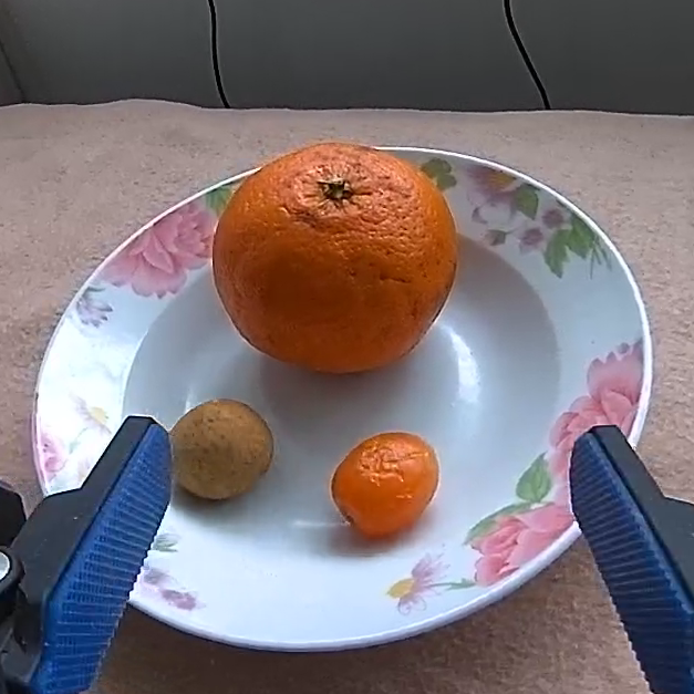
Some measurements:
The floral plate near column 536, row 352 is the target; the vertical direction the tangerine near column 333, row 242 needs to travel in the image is down.
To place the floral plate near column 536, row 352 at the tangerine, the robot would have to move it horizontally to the left in the image.
